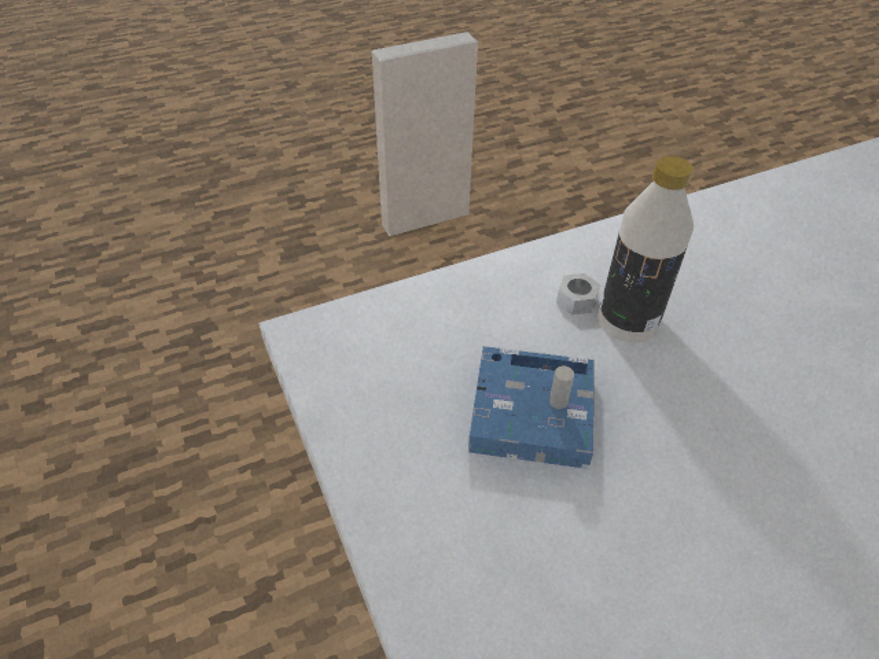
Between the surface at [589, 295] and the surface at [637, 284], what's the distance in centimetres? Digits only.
7.5

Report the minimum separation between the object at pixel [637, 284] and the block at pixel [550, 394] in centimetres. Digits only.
5.9

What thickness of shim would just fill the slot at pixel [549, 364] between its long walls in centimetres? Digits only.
1.4

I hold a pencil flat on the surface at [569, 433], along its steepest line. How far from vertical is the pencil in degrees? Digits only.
90

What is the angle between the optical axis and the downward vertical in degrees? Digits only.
43

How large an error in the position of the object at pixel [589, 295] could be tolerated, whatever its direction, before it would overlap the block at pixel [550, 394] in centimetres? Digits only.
7.9

